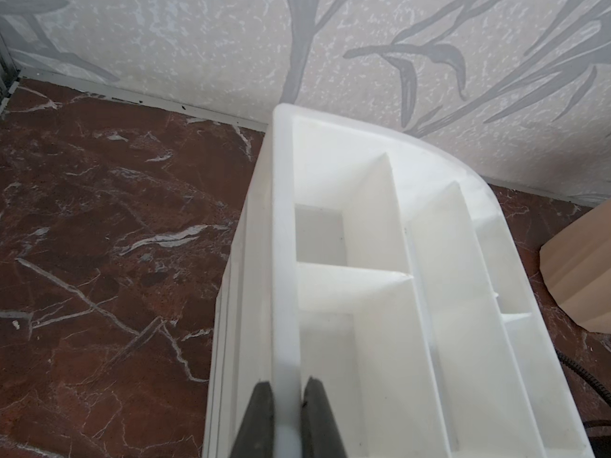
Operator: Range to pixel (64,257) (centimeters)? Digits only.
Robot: 32.0
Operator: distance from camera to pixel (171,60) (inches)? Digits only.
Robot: 16.7
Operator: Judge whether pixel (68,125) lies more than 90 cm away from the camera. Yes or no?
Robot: No
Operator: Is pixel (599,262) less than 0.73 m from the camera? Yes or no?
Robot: Yes
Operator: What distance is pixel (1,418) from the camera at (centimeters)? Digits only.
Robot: 25.4
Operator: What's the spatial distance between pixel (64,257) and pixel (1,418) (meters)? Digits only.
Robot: 0.136
